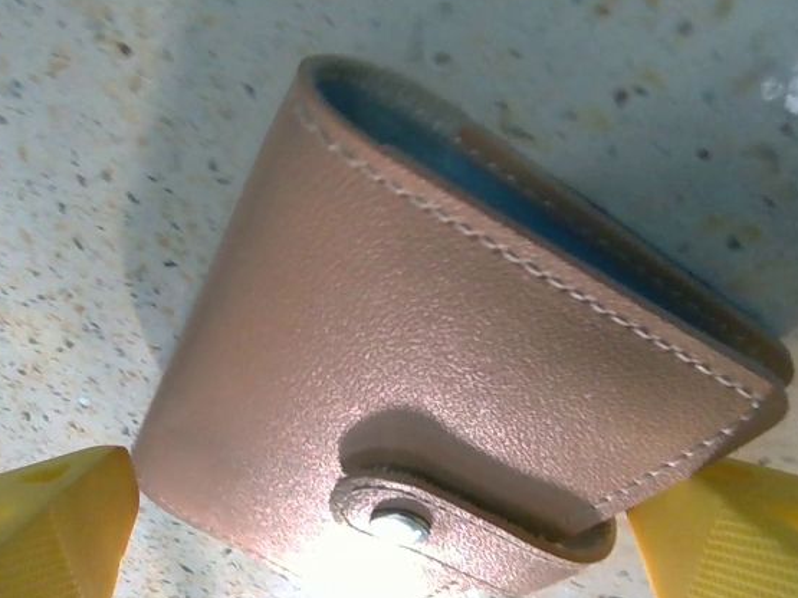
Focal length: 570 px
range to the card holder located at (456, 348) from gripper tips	35 mm.
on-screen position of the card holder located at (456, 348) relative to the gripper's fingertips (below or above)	Above.
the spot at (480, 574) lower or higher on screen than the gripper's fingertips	Lower.
